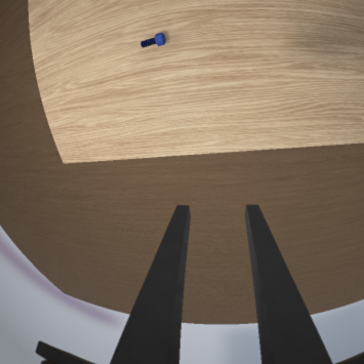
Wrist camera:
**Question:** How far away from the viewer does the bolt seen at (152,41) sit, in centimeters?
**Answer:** Approximately 25.9 cm.

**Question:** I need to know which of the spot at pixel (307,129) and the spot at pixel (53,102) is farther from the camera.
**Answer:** The spot at pixel (53,102).

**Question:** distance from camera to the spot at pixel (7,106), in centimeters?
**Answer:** Approximately 136.3 cm.

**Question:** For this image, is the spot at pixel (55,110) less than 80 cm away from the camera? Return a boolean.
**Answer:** True

